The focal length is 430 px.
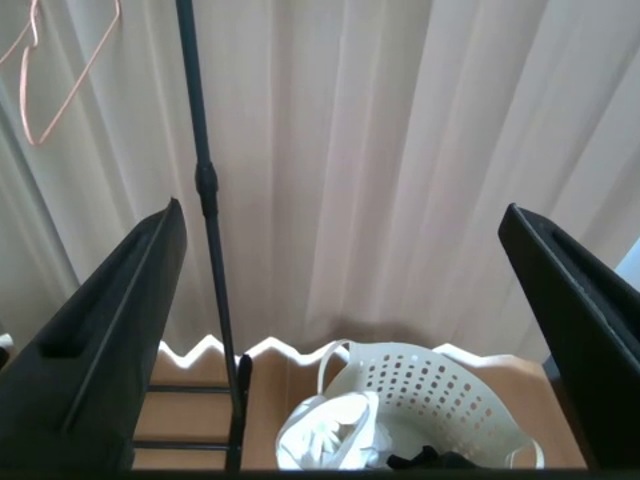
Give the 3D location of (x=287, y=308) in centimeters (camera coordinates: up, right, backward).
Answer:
(-20.4, -9.5, -128.4)

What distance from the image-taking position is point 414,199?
0.97m

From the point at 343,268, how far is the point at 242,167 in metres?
0.41

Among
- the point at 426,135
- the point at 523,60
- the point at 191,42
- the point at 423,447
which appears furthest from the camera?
the point at 423,447

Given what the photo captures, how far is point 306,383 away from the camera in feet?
4.41

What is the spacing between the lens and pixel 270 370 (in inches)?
53.95

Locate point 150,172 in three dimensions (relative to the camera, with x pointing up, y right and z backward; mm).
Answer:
(146, -368, -934)

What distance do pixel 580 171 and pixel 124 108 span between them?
0.94m

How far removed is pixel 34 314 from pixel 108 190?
0.53 meters

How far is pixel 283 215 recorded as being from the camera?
41.46 inches

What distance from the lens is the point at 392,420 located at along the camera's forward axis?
1241 mm

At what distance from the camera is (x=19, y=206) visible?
965 mm

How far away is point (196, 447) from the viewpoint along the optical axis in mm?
1162

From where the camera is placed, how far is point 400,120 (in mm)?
840

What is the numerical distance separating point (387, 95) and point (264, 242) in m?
0.50

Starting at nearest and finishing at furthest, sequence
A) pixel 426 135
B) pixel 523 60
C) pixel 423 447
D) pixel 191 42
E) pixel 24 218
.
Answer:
pixel 191 42 → pixel 523 60 → pixel 426 135 → pixel 24 218 → pixel 423 447

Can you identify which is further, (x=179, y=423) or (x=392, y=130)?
(x=179, y=423)

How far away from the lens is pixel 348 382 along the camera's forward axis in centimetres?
105.2

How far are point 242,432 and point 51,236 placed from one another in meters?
0.71

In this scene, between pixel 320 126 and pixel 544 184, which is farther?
pixel 544 184

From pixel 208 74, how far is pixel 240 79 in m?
0.06

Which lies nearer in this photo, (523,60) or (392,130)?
(523,60)

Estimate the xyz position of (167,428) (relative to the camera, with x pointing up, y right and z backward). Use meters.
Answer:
(-0.532, -0.429, -1.204)
